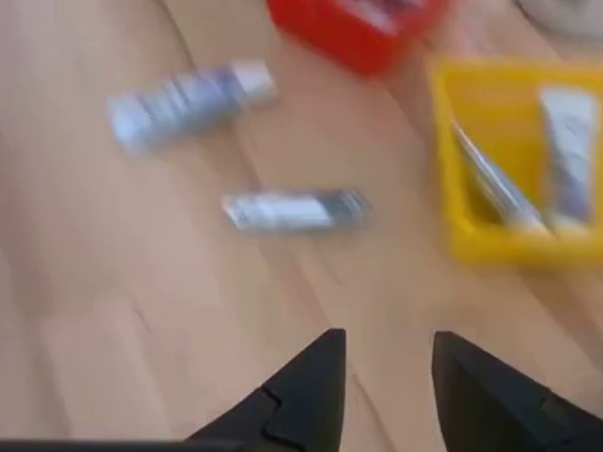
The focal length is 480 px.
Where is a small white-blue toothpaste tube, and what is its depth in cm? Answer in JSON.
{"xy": [204, 95], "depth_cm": 29.2}
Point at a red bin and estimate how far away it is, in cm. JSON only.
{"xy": [366, 46], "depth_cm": 30.5}
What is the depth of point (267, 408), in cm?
6.7
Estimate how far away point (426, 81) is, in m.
0.336
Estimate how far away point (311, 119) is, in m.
0.312
